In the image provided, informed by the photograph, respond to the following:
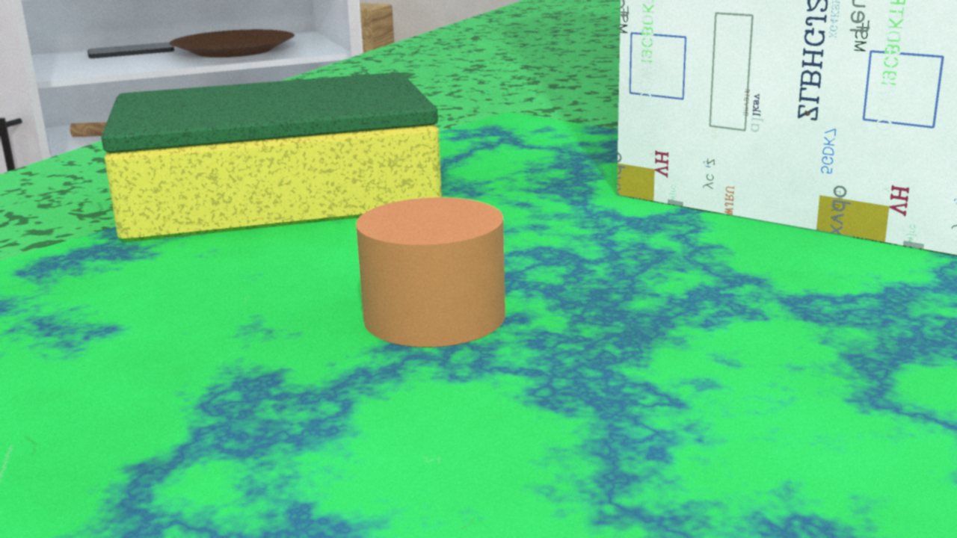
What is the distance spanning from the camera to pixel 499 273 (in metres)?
0.27

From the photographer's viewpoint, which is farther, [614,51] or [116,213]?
[614,51]

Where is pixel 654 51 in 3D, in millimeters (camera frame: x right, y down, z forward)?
(59, -73, 350)

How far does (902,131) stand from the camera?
0.31 meters

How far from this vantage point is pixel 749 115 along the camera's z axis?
33.6 centimetres

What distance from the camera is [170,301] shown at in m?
0.30

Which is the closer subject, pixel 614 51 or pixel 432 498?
pixel 432 498

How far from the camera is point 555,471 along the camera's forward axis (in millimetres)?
209

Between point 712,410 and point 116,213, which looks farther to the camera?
point 116,213

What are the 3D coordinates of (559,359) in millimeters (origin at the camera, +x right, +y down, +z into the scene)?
(20, 22, 255)

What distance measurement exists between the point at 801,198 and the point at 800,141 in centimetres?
1.9

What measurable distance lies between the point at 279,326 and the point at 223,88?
15.2 cm

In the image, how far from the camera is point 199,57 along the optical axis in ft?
6.04

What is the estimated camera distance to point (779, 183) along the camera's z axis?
1.108 ft

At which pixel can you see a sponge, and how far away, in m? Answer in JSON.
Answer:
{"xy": [268, 154], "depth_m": 0.345}

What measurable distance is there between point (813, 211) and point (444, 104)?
9.53 inches

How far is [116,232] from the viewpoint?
35.7 cm

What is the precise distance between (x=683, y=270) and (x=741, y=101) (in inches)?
2.62
